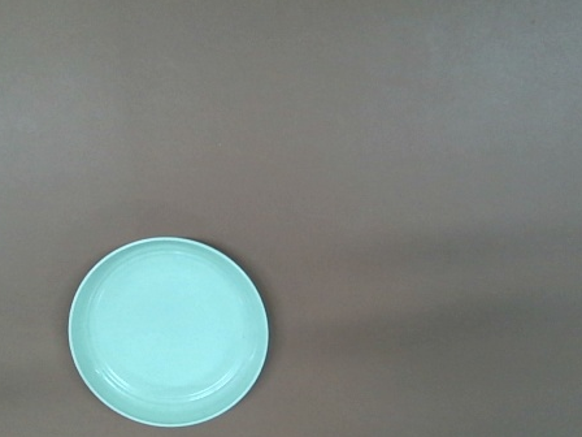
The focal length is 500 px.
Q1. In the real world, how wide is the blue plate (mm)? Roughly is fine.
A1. around 199 millimetres

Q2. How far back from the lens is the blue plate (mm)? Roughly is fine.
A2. around 520 millimetres

